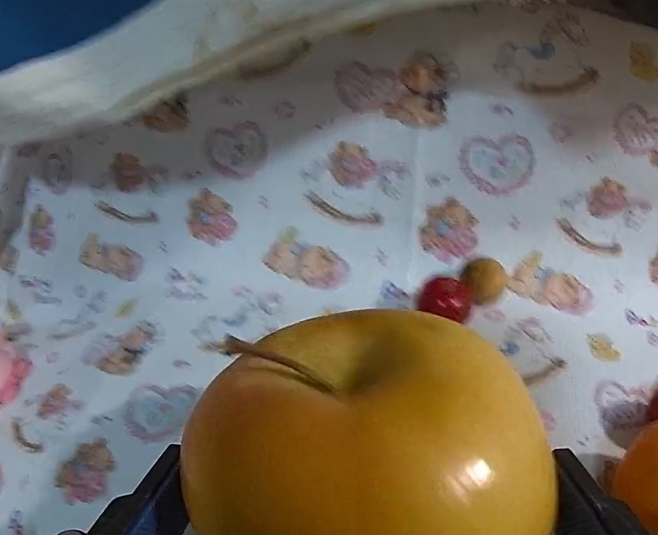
Operator: Taking depth into account, what's the distance between point (x=606, y=336) and point (x=374, y=114)?
Robot: Straight line: 15.7 centimeters.
Operator: Determine whether point (x=150, y=362) is located at a distance greater than 10 centimeters from the camera.
Robot: Yes
Operator: What is the depth value of point (x=500, y=503)?
Robot: Around 6.6 centimeters.
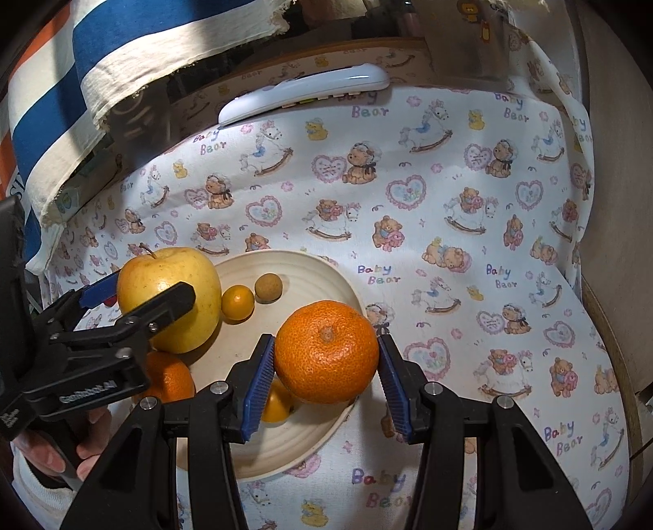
Operator: Taking depth into account, what's the distance between point (x=406, y=366) and point (x=374, y=144)?
Robot: Straight line: 16.3 centimeters.
Operator: Determine whether point (x=406, y=458) is located at a distance greater than 8 centimeters from the camera.
Robot: Yes
Operator: What is the depth value of point (x=537, y=338)?
Robot: Around 14.7 centimeters.
